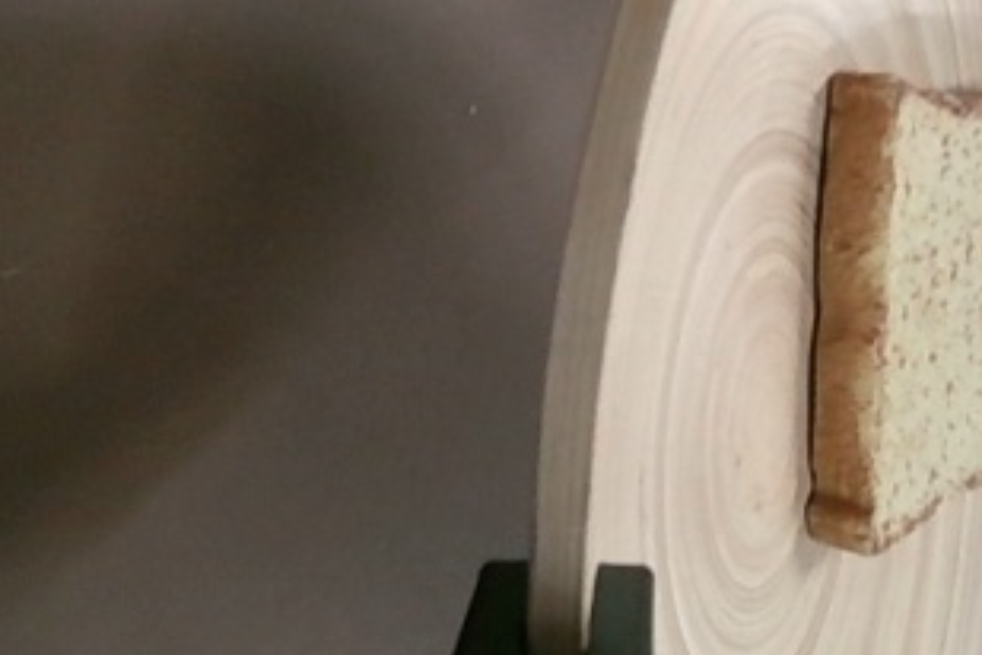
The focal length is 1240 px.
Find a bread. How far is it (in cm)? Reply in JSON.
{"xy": [964, 201], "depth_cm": 30.1}
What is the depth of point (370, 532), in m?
0.33
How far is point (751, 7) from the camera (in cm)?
24.5
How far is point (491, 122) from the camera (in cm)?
37.6
